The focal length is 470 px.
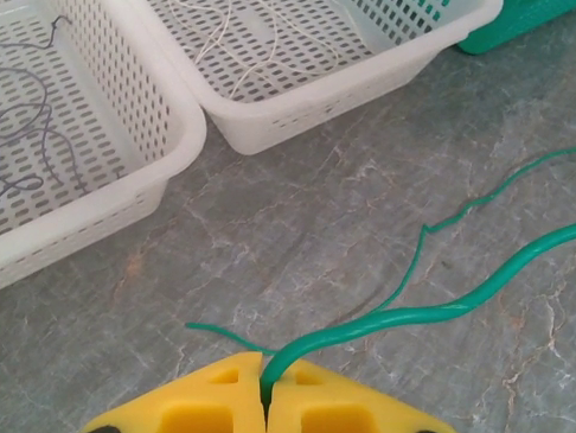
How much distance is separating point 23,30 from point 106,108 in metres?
0.139

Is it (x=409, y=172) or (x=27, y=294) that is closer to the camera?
(x=27, y=294)

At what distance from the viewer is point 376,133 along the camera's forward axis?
0.422 metres

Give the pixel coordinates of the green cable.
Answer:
[455, 305]

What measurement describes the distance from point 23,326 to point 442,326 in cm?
29.6

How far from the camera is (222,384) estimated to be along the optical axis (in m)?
0.077

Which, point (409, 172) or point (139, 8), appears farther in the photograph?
point (409, 172)

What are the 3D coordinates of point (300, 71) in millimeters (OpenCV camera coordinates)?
(11, -137, 438)

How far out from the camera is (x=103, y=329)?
12.46 inches

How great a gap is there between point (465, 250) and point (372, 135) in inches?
4.97

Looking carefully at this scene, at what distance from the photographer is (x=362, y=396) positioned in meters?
0.075

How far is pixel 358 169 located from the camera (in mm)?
402

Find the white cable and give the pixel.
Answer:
[231,20]

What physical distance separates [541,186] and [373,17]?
0.739ft

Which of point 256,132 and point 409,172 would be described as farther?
point 409,172

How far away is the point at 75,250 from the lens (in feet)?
1.078

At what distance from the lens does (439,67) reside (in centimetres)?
47.1

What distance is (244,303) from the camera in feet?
1.104

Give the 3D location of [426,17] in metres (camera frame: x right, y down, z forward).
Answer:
(0.123, -0.177, 0.416)
